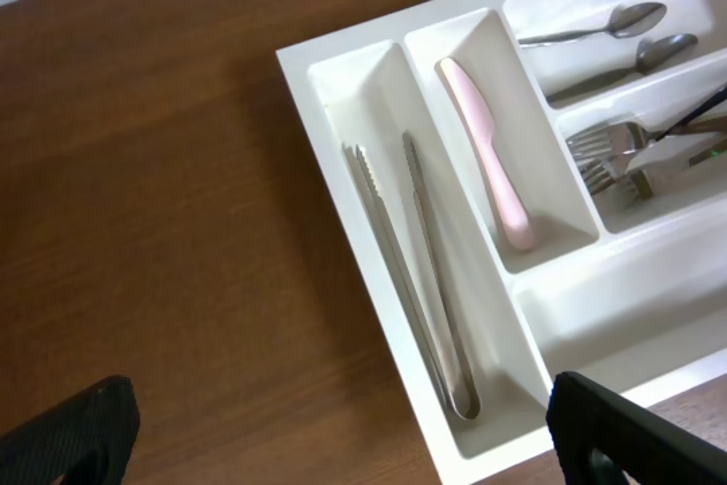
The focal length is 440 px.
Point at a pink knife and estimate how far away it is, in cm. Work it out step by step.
Pixel: (469, 100)
Opposite edges: (453, 59), (527, 248)
Span in the image = sqrt((527 - 453)^2 + (248 - 59)^2) = 203 px
True span ≈ 17.2 cm
Depth = focal length * true span / span in the image = 440 * 17.2 / 203 = 37.3 cm
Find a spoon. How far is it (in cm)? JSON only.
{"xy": [621, 28], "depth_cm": 38.7}
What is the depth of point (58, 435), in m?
0.070
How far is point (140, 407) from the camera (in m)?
0.334
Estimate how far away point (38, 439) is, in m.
0.066
